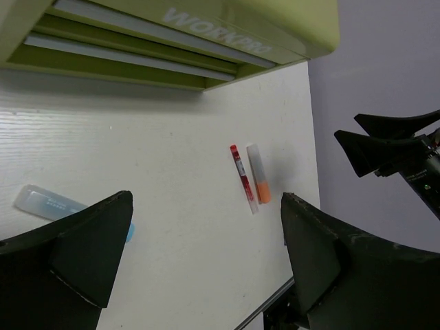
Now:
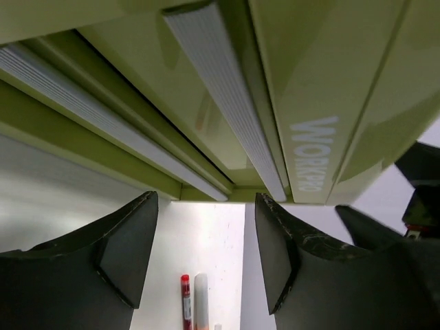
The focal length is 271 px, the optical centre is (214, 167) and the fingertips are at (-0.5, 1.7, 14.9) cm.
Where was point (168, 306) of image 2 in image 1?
[223, 166]
